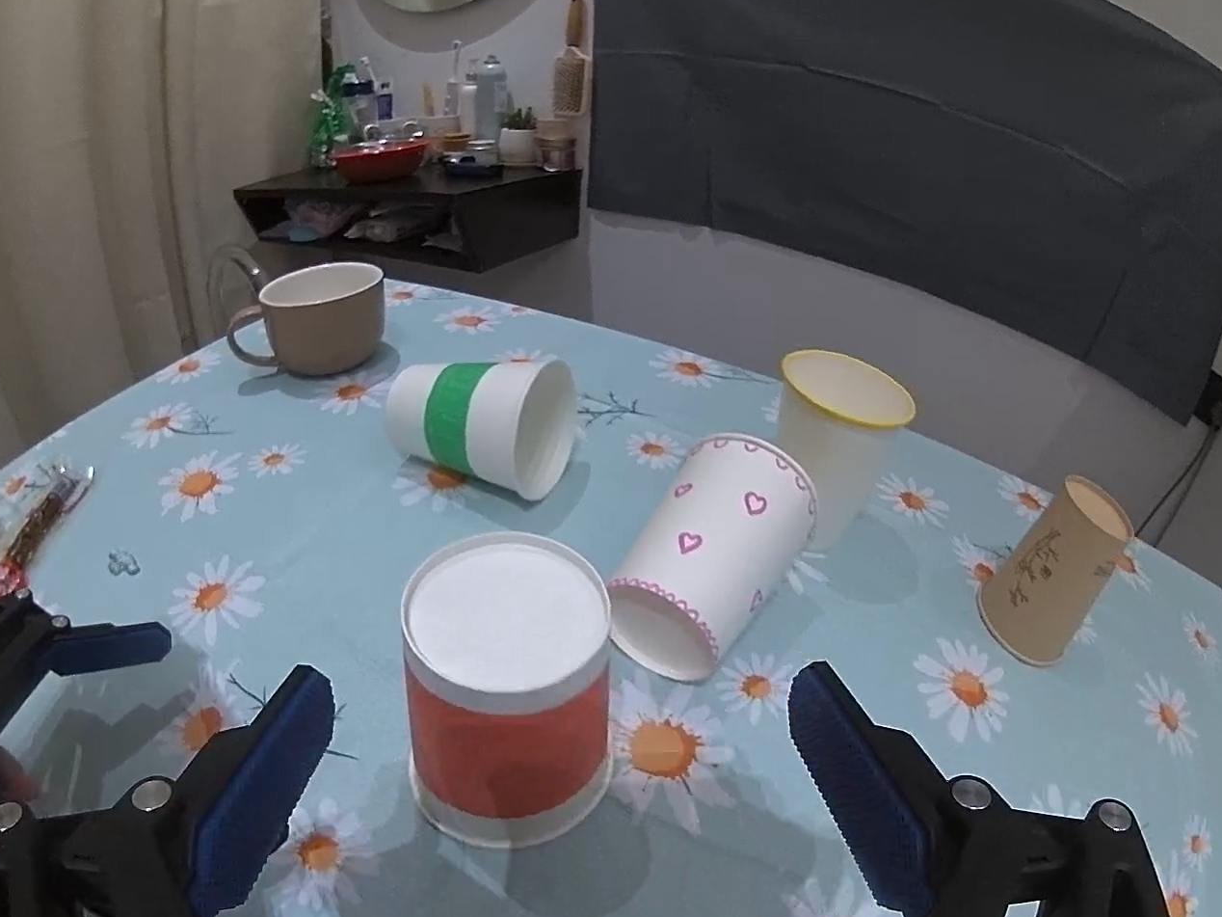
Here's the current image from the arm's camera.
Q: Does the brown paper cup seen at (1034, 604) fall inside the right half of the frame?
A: yes
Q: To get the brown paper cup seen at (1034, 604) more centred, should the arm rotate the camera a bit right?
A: yes
